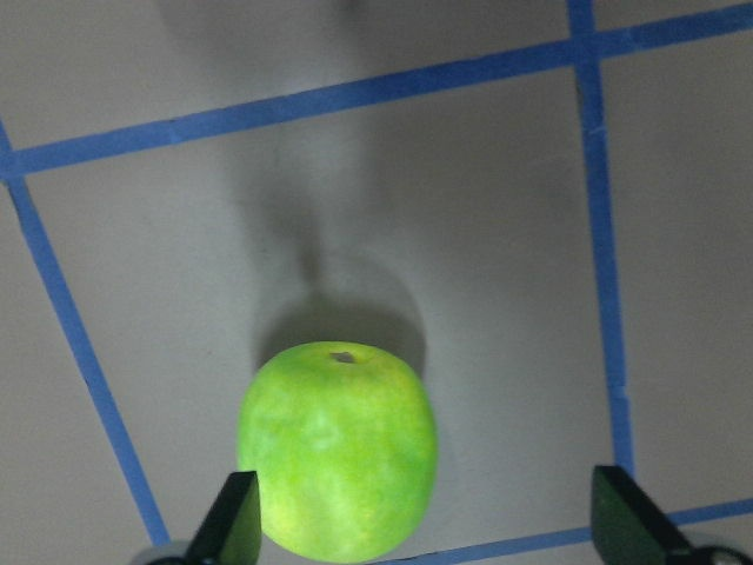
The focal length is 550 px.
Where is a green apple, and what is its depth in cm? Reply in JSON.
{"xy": [338, 432], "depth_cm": 19.6}
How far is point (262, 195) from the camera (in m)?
0.224
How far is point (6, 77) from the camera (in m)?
0.207
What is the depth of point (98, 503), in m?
0.271
